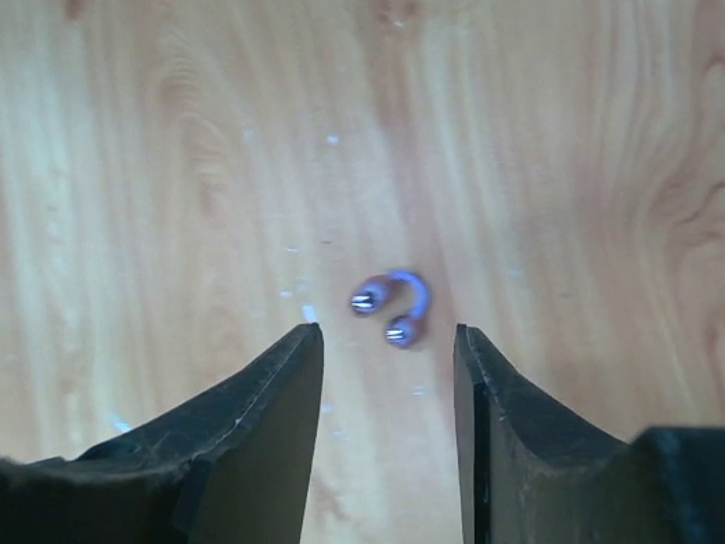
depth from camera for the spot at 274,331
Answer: 25.0 centimetres, roughly.
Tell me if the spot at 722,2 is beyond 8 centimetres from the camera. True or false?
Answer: True
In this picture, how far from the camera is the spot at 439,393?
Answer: It's about 22.0 centimetres away.
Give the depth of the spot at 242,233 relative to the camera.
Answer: 25.7 centimetres, roughly.
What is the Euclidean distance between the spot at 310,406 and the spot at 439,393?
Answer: About 9.3 centimetres.
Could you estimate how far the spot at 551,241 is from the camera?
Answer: About 20.4 centimetres.
